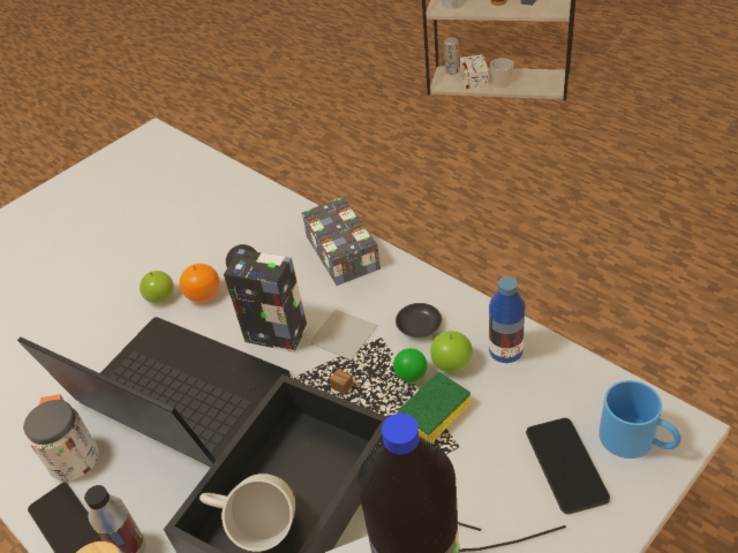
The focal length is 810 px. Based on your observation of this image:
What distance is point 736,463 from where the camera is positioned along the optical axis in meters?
1.85

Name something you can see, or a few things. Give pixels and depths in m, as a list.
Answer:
- phone (62, 520): 1.223 m
- sponge (436, 406): 1.274 m
- bottle (113, 521): 1.101 m
- box (341, 241): 1.524 m

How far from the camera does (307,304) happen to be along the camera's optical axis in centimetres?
150.8

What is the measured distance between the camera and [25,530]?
1226 mm

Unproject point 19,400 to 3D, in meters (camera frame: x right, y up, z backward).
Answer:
(-0.613, -0.217, -1.412)

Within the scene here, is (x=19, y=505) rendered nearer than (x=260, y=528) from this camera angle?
No

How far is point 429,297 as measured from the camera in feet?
4.88

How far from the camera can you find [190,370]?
55.29 inches

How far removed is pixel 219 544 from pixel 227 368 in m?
0.33

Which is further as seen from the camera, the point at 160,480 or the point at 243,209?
the point at 243,209

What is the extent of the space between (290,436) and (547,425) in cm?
40.6

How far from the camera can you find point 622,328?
2167mm

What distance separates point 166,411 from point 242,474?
0.20 meters

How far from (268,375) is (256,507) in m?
0.30

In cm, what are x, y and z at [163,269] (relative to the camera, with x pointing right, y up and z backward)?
(-41.4, 1.5, -162.1)

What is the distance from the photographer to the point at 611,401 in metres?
1.23

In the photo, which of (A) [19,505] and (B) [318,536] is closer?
(B) [318,536]

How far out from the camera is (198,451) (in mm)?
1218
